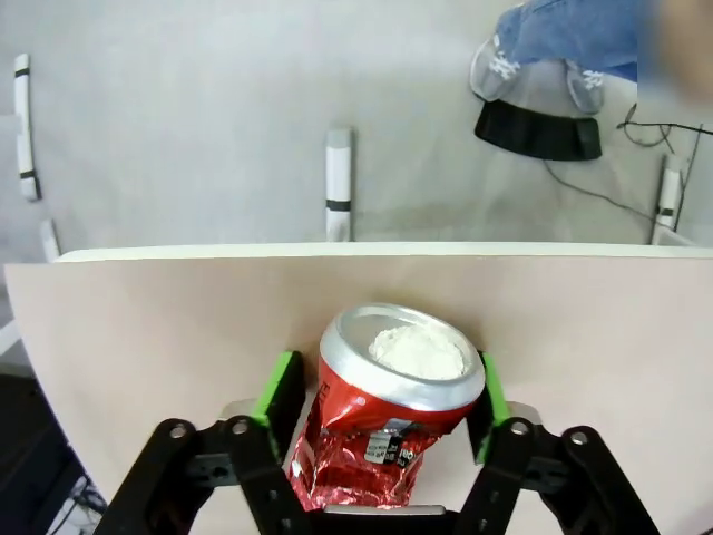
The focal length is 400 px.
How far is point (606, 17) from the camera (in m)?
0.326
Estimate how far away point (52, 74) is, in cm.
87.3
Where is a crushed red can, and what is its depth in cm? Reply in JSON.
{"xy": [374, 418], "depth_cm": 10.9}
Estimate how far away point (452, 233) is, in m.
1.034
